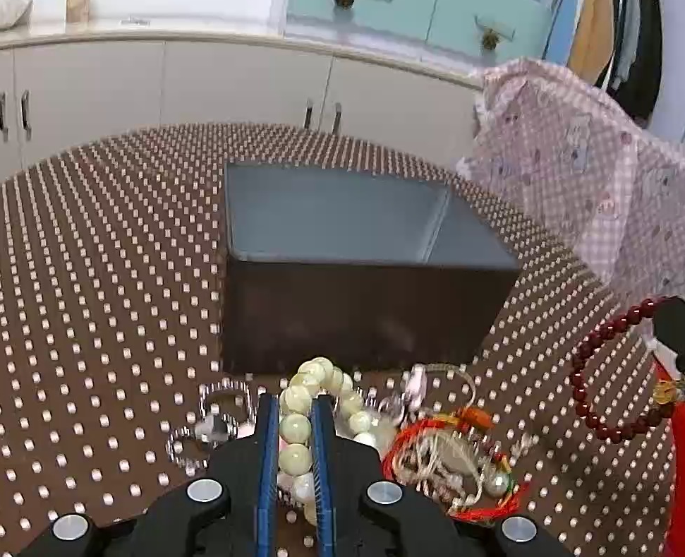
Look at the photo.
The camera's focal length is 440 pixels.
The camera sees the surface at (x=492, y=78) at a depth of 99cm.
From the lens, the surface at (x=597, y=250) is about 74cm away.
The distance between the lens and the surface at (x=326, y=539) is 7cm.
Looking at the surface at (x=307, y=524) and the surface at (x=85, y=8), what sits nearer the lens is the surface at (x=307, y=524).
